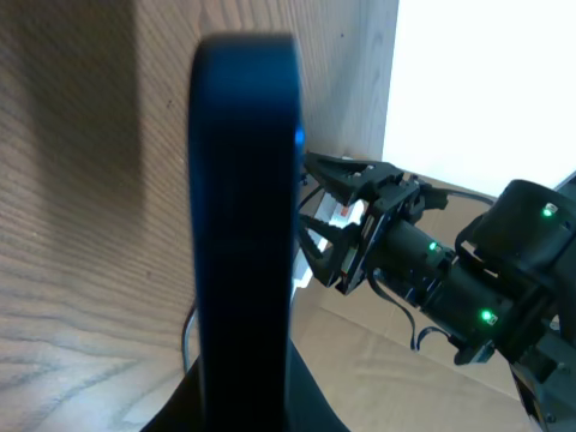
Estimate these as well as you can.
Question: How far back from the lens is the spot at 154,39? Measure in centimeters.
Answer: About 16.9 cm

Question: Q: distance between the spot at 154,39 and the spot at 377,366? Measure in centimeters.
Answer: About 87.8 cm

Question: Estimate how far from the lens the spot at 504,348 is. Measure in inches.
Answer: About 11.0 in

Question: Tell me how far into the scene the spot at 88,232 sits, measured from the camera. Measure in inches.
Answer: About 6.9 in

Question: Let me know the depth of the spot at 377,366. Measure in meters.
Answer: About 0.896 m

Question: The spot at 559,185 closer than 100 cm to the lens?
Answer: Yep

